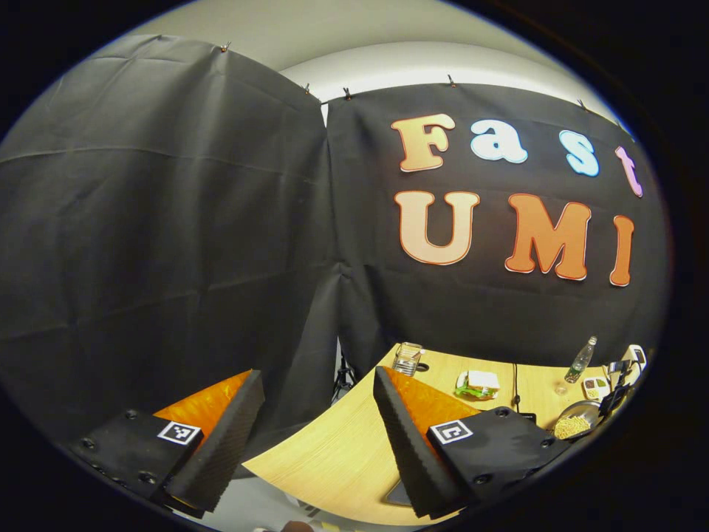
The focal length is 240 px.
Q1. which of point (x=248, y=203) and point (x=218, y=256) does the camera see from farther away
A1. point (x=248, y=203)

Q2. In the actual world, point (x=190, y=132) is how far from point (x=218, y=256)? Measure in centimeters.
A2. 38.9

Q3. Distance to point (x=315, y=391) exceeds distance to point (x=255, y=114) by how much? Measure in centimeters.
A3. 27.9

Q4. Distance of point (x=423, y=389) relative to point (x=255, y=114)? Measure in centimeters.
A4. 87.6

Q5. Verify: point (x=218, y=276) has smaller depth from the camera than point (x=423, y=389). (yes/no)
A5. No.

